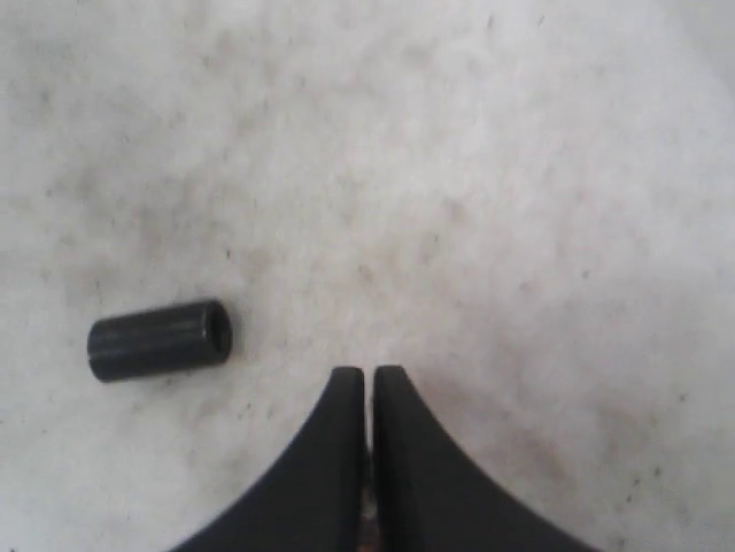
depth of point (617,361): 14.8 cm.
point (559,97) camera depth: 15.0 cm.
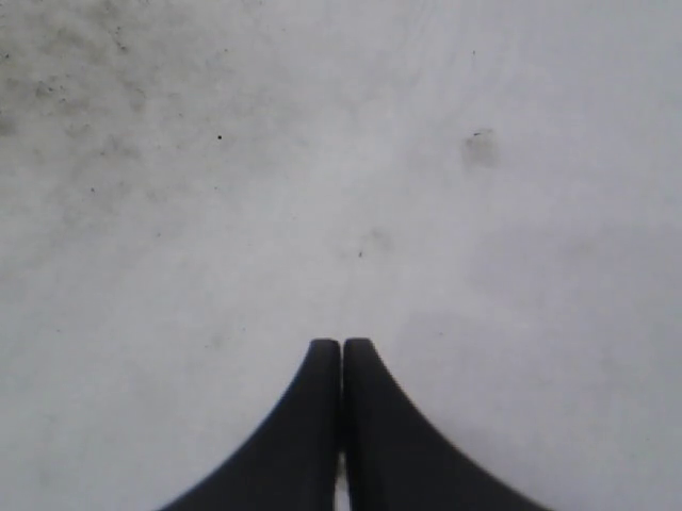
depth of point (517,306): 18.7 cm.
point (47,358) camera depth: 17.8 cm.
